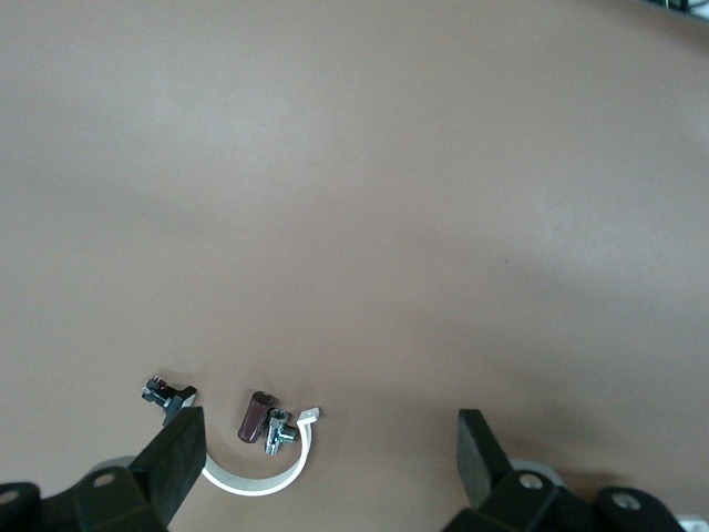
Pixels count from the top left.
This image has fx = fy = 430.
> what is distance of the spot at pixel [521, 63] to the camera
No need to be exact.
About 478mm.
> what is distance of the spot at pixel [213, 321] to the camera
No need to be exact.
About 555mm.
> what is distance of the spot at pixel [550, 242] to the camera
No need to be exact.
About 514mm.
> what is distance of the spot at pixel [232, 165] to the camera
No need to be exact.
About 516mm.
> what is distance of the spot at pixel [617, 191] to the camera
No need to be exact.
About 499mm.
